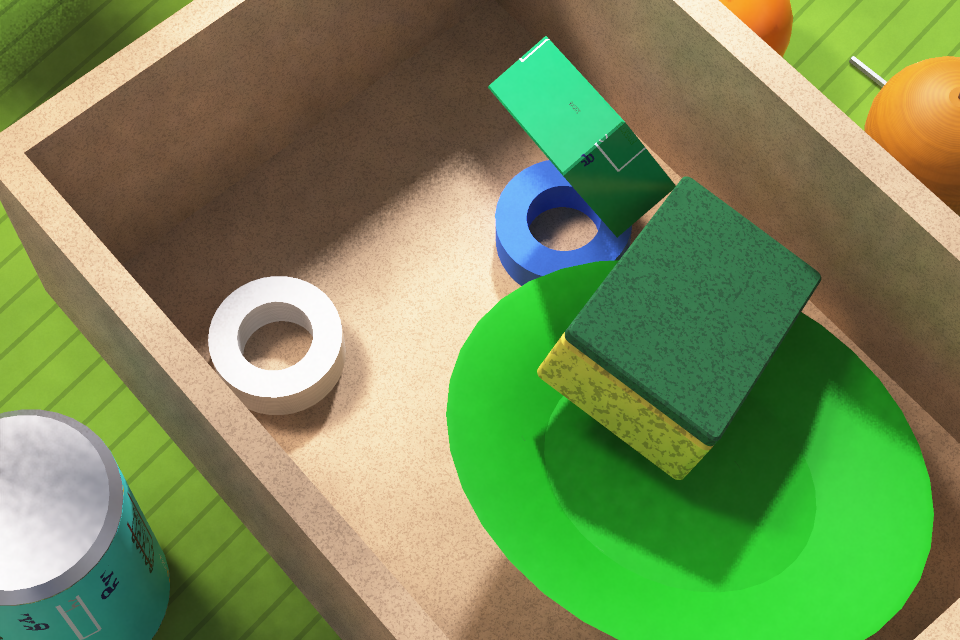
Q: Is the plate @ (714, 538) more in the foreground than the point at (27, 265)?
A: yes
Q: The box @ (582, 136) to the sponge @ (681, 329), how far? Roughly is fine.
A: 8 cm
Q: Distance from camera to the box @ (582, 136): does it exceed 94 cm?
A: no
